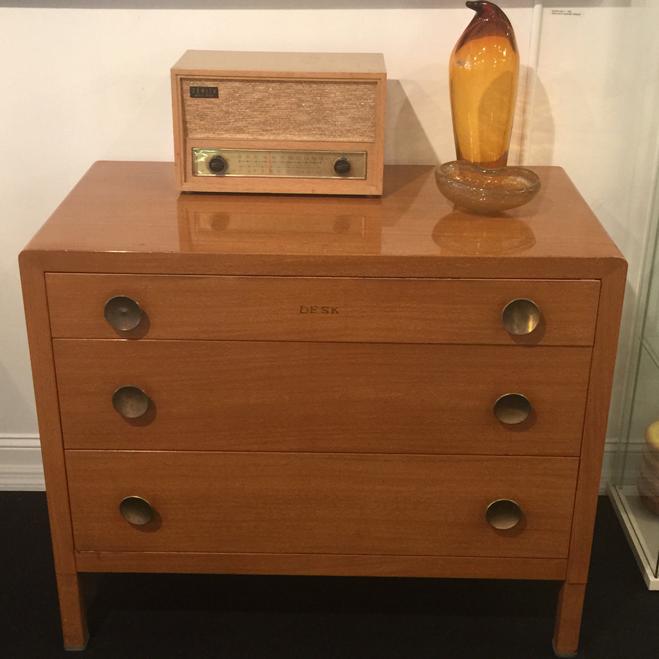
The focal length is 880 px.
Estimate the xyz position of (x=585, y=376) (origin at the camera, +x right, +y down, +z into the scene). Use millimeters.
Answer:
(408, 76, 1400)

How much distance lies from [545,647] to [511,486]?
0.38 metres

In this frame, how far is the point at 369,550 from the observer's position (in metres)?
1.55

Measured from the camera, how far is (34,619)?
66.8 inches

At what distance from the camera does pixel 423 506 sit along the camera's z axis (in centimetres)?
151

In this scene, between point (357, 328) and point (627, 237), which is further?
point (627, 237)

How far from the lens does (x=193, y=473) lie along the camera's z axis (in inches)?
58.6

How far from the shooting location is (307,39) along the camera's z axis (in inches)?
66.0

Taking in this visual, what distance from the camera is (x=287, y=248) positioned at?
1.33 metres

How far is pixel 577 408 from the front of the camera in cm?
142

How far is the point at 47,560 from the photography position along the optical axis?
1.84 meters

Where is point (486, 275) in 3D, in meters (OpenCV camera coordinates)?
(0.24, -0.08, 1.32)

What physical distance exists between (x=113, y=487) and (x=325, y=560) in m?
0.39

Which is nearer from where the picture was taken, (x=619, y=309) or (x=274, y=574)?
(x=619, y=309)

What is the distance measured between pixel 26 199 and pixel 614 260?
119cm

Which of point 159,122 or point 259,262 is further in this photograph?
point 159,122

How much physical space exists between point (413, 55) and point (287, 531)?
3.02 ft

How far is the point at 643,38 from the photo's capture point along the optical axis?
169 cm

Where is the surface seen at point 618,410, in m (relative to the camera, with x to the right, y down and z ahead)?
(0.66, 0.19, 2.02)

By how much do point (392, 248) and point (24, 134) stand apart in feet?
2.87

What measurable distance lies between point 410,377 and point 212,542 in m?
0.47
